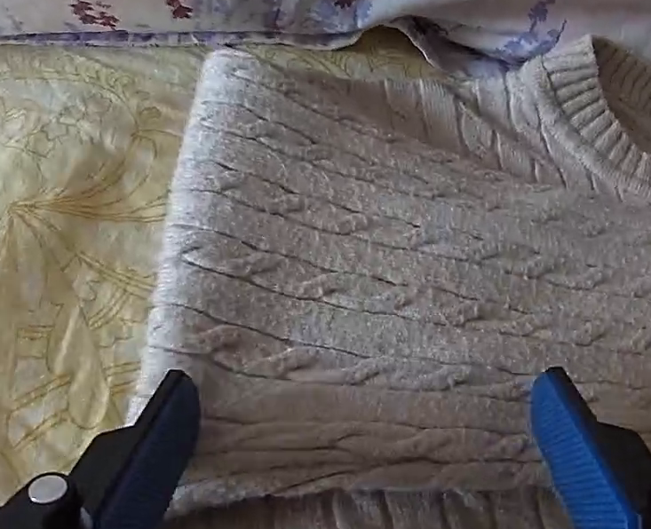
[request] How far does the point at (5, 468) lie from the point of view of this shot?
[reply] 4.7 in
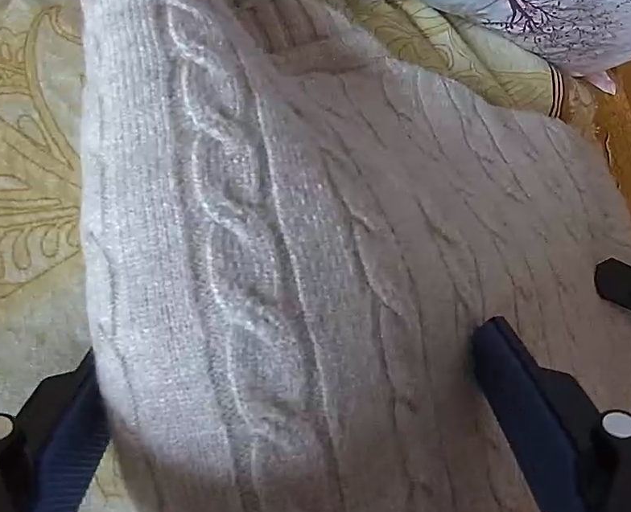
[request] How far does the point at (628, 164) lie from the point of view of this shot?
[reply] 15.8 in
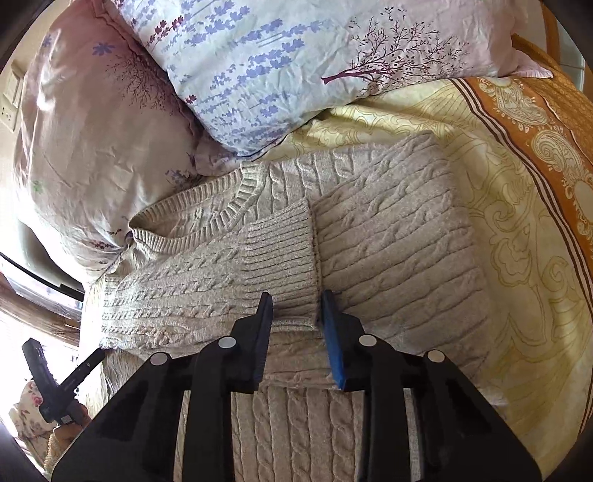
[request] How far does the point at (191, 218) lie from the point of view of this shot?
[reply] 9.8 in
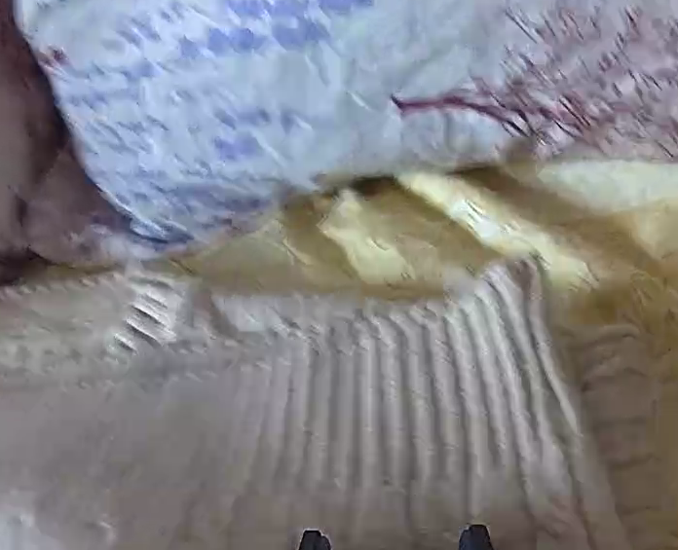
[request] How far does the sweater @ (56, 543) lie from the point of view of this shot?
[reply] 5.4 in
